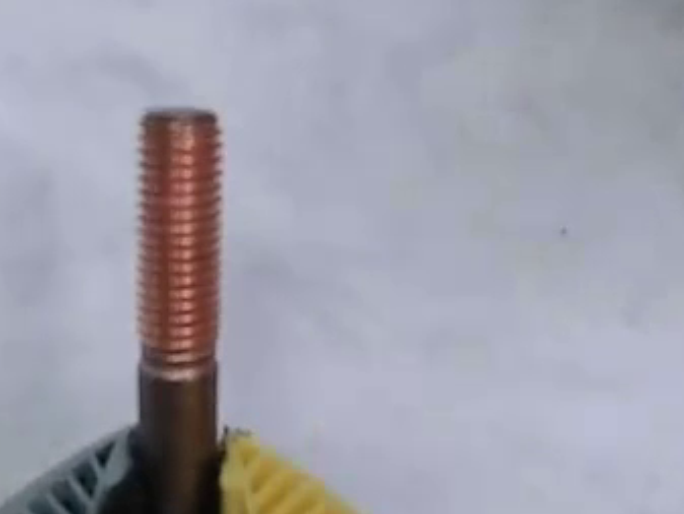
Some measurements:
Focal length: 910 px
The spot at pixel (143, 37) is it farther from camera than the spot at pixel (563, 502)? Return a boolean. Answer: false
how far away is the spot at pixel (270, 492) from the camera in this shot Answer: 11.0 cm.
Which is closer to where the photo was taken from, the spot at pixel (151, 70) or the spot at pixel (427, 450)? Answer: It looks like the spot at pixel (151, 70) is nearer.
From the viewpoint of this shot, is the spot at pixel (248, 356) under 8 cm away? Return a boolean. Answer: false
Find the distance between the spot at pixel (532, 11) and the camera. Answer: Close to 15.4 cm.
